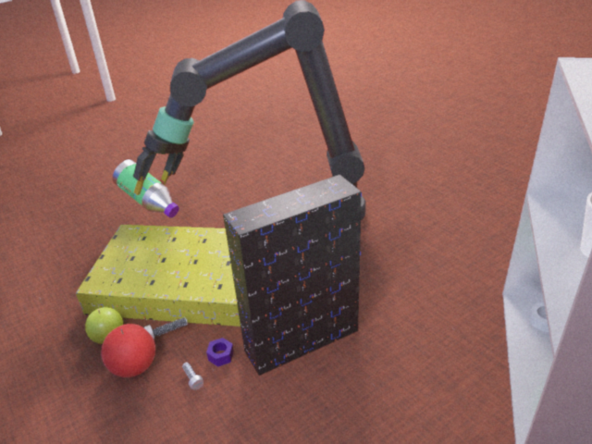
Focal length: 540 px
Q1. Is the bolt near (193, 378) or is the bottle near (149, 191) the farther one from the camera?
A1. the bottle

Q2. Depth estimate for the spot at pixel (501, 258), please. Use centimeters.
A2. 105.6 cm

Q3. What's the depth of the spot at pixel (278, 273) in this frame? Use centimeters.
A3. 75.8 cm

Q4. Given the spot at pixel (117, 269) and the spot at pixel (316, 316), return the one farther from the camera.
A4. the spot at pixel (117, 269)

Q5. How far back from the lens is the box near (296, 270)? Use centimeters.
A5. 77.3 cm

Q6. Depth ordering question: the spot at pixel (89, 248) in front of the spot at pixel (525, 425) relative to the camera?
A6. nope

